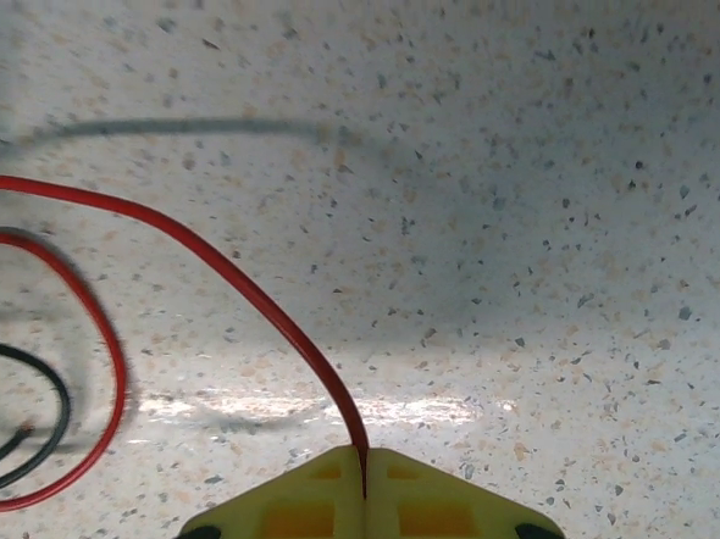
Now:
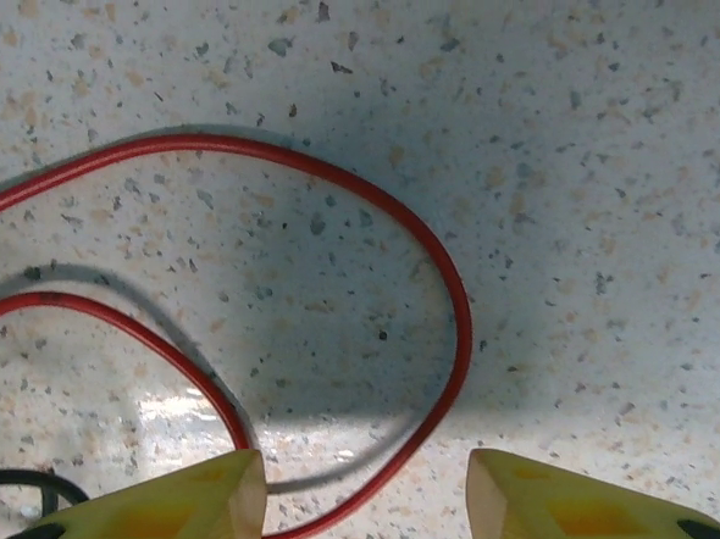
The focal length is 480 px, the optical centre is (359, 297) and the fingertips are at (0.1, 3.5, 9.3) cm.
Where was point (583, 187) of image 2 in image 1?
[391, 147]
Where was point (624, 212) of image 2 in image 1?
[421, 170]
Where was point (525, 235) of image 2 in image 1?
[346, 183]
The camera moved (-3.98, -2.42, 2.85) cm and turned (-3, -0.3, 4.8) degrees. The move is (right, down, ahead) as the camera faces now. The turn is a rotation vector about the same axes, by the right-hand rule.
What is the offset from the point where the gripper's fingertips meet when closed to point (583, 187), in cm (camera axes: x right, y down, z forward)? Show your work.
Same point in image 1: (391, 147)
Lens distortion: small
Without the rotation = (391, 147) rotated by (3, 0.3, -4.8) degrees = (380, 117)
Shift in x = 380 - 583 = -203 px
Pixels from centre = 380 - 359 = 21 px
Depth = (focal length · move right - pixels from centre · move ahead) / shift = (480 · (-3.98) - 21 · 2.85) / (-203) = (-1910.4 - 59.85) / (-203) = -1970.25 / (-203) = 9.7 cm
Right of the camera = (x - centre x) · depth / focal length = (583 - 359) · 9.7 / 480 = 4.5 cm
Down from the camera = (y - centre y) · depth / focal length = (187 - 297) · 9.7 / 480 = -2.2 cm
Offset = (right, down, depth) - fingertips = (4.5, -2.2, 9.7) - (0.1, 3.5, 9.3) = (4.4, -5.7, 0.4) cm
Between the fingers? no
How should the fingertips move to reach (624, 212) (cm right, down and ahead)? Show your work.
Same point in image 1: (421, 170)
Lens distortion: small
Without the rotation = (421, 170) rotated by (3, 0.3, -4.8) degrees = (412, 138)
Shift in x = 412 - 624 = -212 px
Pixels from centre = 412 - 359 = 53 px
Depth = (focal length · move right - pixels from centre · move ahead) / shift = (480 · (-3.98) - 53 · 2.85) / (-212) = (-1910.4 - 151.05) / (-212) = -2061.45 / (-212) = 9.7 cm
Right of the camera = (x - centre x) · depth / focal length = (624 - 359) · 9.7 / 480 = 5.4 cm
Down from the camera = (y - centre y) · depth / focal length = (212 - 297) · 9.7 / 480 = -1.7 cm
Offset = (right, down, depth) - fingertips = (5.4, -1.7, 9.7) - (0.1, 3.5, 9.3) = (5.3, -5.2, 0.4) cm
Between the fingers? no
